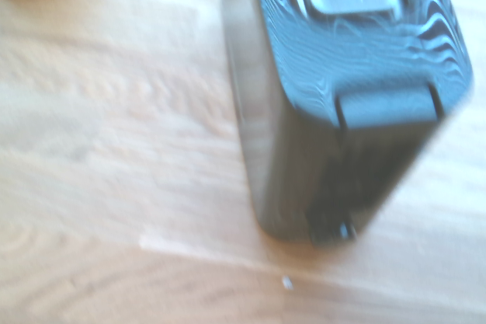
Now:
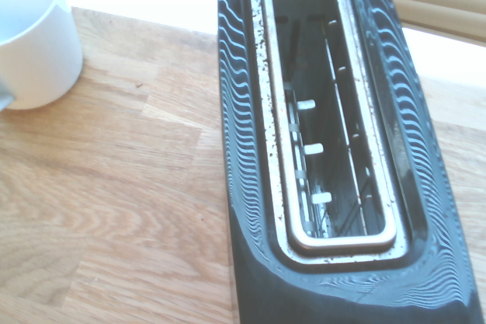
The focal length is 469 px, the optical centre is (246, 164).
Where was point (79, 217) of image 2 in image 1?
[94, 87]
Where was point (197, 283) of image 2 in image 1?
[210, 141]
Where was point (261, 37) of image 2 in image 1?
out of view
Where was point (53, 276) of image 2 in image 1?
[77, 139]
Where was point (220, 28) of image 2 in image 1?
out of view
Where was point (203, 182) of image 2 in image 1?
[207, 56]
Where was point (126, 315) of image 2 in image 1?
[148, 168]
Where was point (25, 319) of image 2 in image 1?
[55, 175]
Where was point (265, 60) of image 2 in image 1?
out of view
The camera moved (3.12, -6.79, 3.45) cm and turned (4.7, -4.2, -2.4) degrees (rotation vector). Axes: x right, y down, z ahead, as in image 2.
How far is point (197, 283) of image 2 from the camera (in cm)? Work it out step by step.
Match in image 1: (210, 141)
Lens distortion: small
Without the rotation = (210, 141) rotated by (-4.7, 4.2, 2.4) degrees = (245, 179)
Parallax in y = 179 − 283 = -104 px
Pixels from centre = 179 − 164 = 15 px
Depth = (focal length × move down − pixels from centre × move ahead) ÷ parallax = (469 × (-6.79) − 15 × 3.45) ÷ (-104) = (-3184.51 − 51.75) ÷ (-104) = -3236.26 ÷ (-104) = 31.1 cm
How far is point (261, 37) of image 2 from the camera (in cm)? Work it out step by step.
Match in image 1: out of view, so can't triangulate
Depth ≈ 20.8 cm
